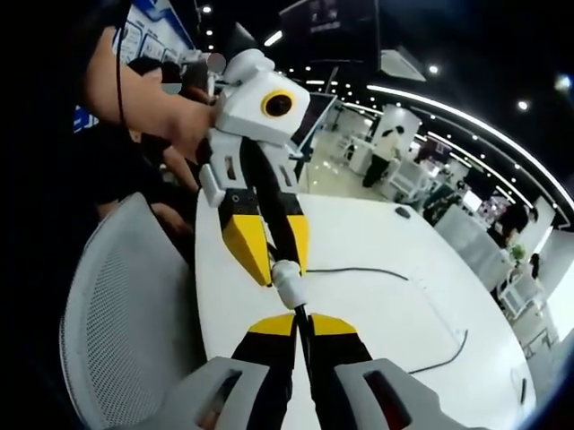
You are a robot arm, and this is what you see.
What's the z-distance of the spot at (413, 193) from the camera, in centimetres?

254.1 cm.

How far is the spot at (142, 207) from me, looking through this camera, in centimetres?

23.5 cm.

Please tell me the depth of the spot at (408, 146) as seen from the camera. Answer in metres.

4.688 m.

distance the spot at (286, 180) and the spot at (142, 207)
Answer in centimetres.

25.1 cm.

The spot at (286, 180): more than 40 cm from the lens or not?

No.

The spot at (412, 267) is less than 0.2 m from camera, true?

No.

